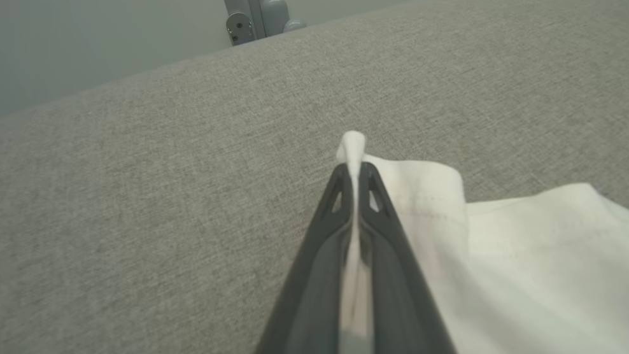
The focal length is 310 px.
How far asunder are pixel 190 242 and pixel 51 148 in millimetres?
79

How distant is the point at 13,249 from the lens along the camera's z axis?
105 mm

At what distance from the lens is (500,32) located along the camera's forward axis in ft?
0.53

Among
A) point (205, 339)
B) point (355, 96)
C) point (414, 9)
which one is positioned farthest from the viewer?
point (414, 9)

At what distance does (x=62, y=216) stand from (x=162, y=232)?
37 mm

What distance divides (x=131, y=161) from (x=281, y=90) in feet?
0.22

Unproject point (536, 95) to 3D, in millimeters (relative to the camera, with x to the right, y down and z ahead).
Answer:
(102, -38, 132)

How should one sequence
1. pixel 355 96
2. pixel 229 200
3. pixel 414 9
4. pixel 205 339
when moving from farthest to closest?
pixel 414 9
pixel 355 96
pixel 229 200
pixel 205 339

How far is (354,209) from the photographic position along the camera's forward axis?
89 millimetres

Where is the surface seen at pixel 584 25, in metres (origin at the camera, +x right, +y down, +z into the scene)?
(0.163, -0.092, 0.164)

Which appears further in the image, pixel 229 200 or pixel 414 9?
pixel 414 9

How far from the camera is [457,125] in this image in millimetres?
122

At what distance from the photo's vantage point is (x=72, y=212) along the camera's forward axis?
111 millimetres

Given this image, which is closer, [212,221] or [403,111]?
[212,221]

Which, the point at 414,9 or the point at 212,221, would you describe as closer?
the point at 212,221

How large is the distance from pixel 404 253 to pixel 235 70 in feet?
0.41

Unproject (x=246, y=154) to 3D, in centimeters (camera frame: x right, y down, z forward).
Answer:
(-2.6, -0.9, 12.1)

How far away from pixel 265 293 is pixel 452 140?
87 mm

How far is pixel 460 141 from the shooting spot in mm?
117

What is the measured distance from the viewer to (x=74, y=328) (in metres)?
0.09

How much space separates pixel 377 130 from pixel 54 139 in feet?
0.43

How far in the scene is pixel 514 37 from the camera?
159mm

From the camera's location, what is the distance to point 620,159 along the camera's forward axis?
111mm
